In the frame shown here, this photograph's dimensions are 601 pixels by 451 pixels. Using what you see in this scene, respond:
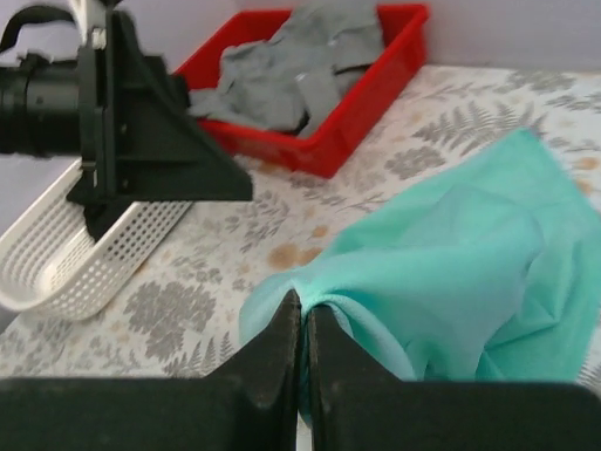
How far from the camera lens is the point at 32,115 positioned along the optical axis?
10.73 inches

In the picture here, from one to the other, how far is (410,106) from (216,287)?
35.8cm

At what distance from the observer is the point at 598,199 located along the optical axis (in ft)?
1.421

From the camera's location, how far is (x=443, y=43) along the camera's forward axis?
2.199 ft

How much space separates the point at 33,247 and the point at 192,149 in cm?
59.4

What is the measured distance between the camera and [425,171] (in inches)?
21.62

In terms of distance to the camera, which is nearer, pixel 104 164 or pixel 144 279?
pixel 104 164

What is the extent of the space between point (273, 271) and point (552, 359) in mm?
307

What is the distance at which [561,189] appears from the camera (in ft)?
1.468

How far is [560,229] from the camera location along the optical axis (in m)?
0.417

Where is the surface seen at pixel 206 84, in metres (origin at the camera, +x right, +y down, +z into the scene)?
(-0.173, -0.258, 0.859)

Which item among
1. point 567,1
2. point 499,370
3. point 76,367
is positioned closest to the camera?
point 499,370

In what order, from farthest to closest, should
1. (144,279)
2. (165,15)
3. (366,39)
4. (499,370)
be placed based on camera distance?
(165,15) > (366,39) > (144,279) > (499,370)

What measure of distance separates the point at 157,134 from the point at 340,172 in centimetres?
37.4

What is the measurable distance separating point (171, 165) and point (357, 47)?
1.634 ft

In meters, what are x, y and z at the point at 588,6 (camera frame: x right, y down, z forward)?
(0.323, -0.245, 0.511)

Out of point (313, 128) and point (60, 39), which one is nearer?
point (313, 128)

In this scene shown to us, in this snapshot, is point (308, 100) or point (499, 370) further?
point (308, 100)

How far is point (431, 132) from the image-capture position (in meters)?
0.585

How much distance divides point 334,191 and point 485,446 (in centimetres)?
56.7

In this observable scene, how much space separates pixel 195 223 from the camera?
0.672 meters

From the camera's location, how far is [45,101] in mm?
272

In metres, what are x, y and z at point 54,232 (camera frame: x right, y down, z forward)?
(-0.400, 0.012, 0.751)
